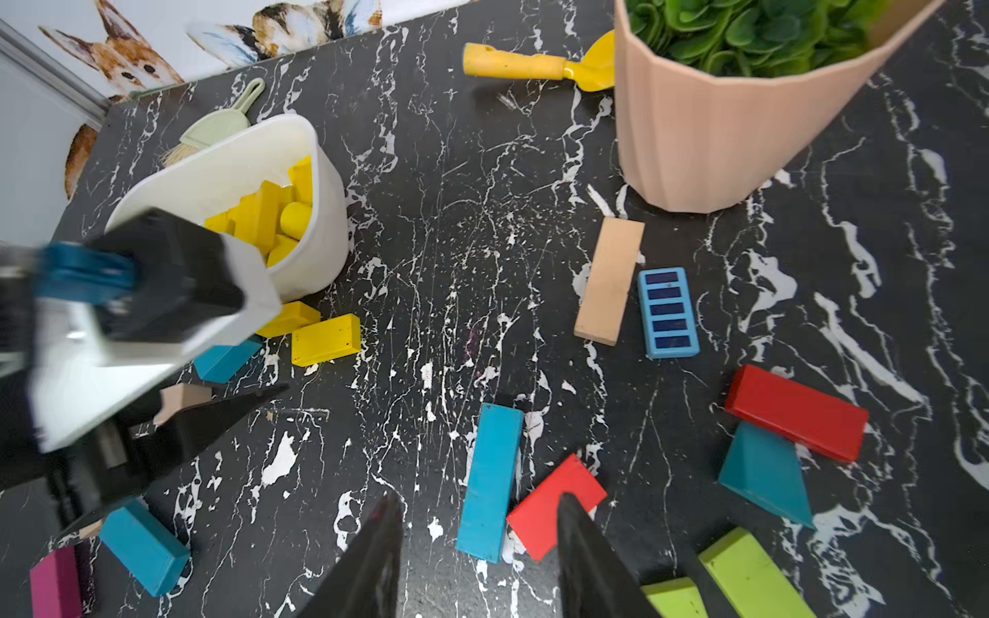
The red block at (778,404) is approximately 3.0 centimetres in width.
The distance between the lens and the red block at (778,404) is 20.4 centimetres.
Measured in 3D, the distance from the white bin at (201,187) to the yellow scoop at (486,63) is 31.8 centimetres.
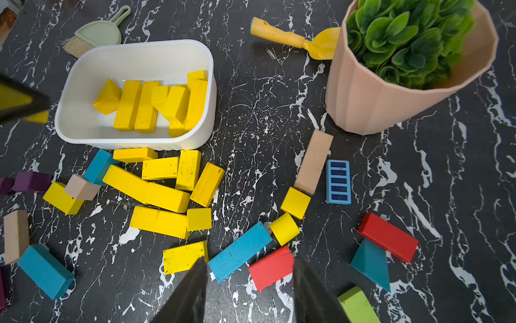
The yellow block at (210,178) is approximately 3.1 centimetres in width.
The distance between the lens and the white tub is 31.9 centimetres.
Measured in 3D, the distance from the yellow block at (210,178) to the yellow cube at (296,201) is 13.1 centimetres.
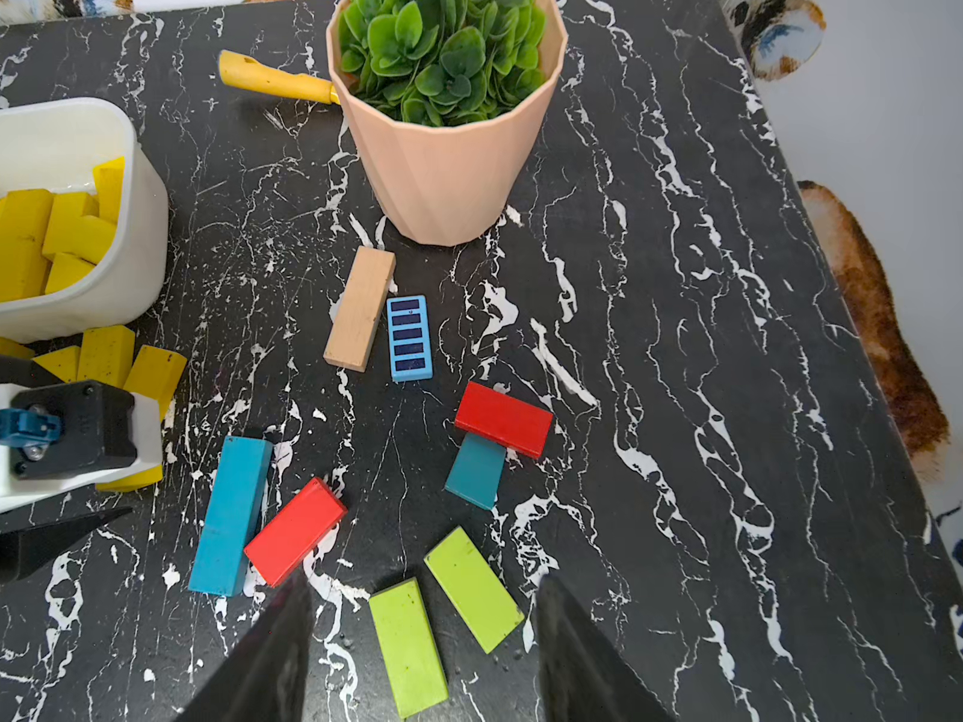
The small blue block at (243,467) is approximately 3.3 centimetres in width.
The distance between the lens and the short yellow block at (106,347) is 30.0 centimetres.
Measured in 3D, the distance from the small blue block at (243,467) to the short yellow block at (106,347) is 14.2 centimetres.
